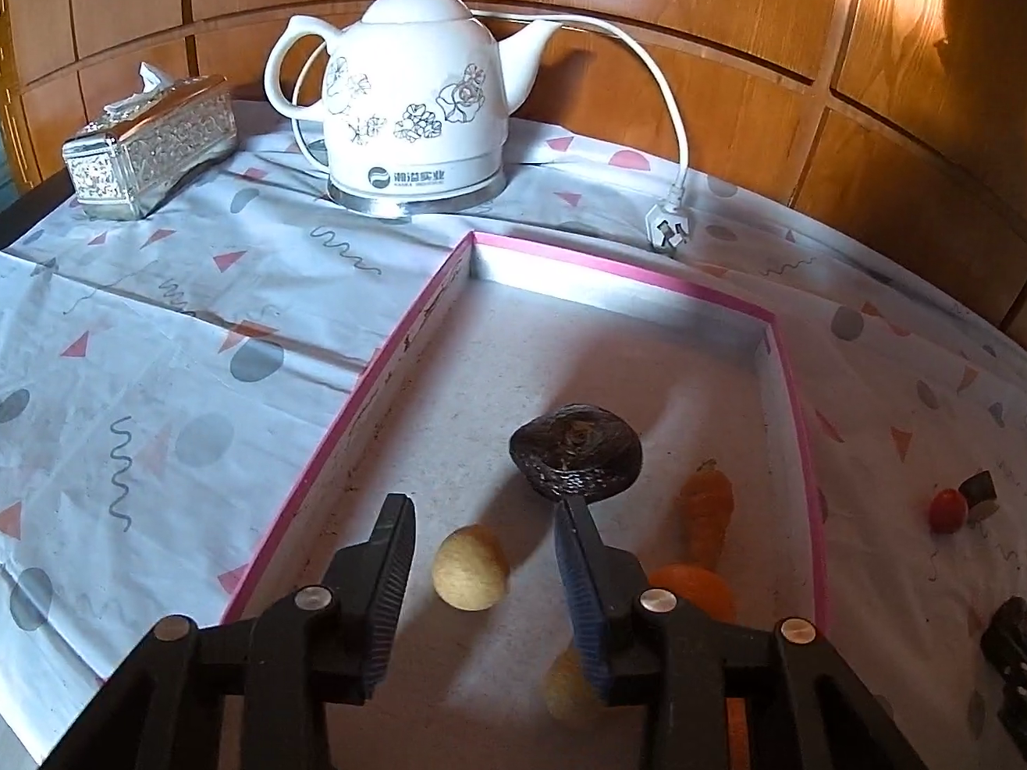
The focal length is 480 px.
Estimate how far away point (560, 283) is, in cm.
26.9
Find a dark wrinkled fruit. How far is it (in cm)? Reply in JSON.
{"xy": [574, 451], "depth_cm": 16.8}
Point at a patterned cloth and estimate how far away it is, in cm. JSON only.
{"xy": [97, 423], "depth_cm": 19.3}
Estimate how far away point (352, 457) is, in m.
0.182
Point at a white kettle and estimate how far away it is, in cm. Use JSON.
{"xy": [418, 88], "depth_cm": 27.8}
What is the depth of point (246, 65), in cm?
46.6
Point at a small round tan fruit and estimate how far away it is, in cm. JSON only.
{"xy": [470, 567], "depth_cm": 13.6}
